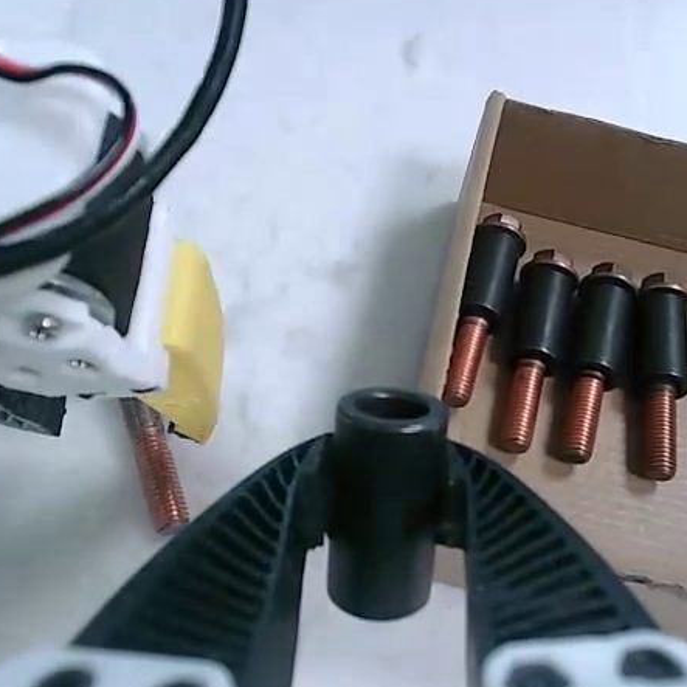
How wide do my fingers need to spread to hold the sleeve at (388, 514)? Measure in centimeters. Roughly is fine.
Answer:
2 cm
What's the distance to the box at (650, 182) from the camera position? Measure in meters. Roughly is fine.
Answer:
0.25 m
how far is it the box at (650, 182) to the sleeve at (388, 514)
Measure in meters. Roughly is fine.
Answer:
0.18 m
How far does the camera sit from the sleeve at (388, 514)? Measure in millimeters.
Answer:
120 mm
